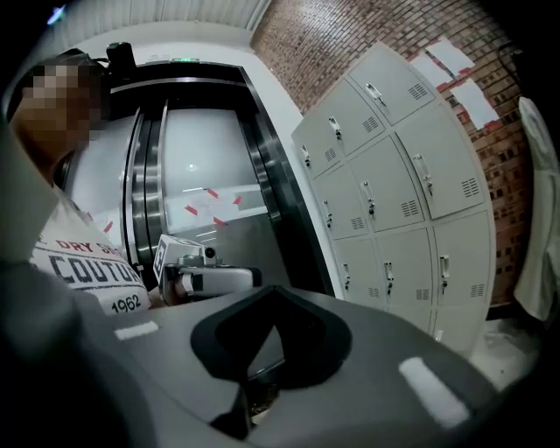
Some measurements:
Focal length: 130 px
The point at <171, 181> — depth, in cm?
=> 70.7
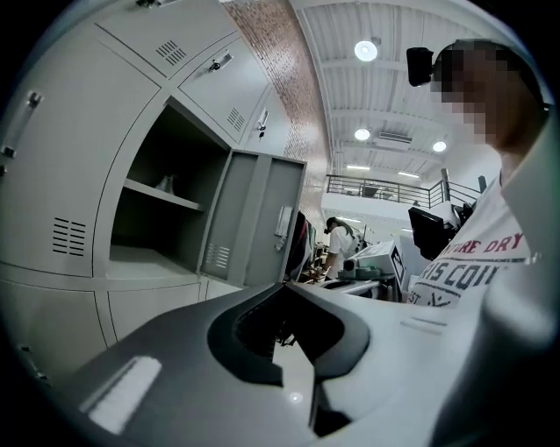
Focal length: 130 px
The point at <309, 147> — depth, in cm?
=> 261.0
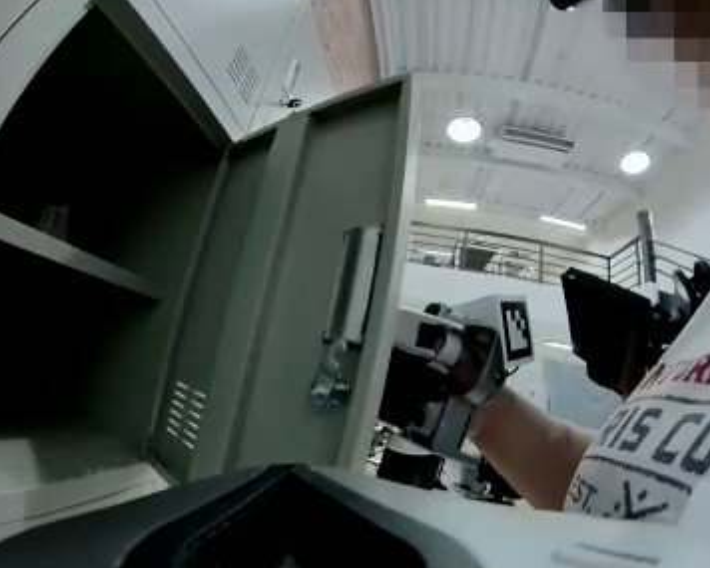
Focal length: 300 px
The point at <515, 184> — depth, in cm?
=> 570.6
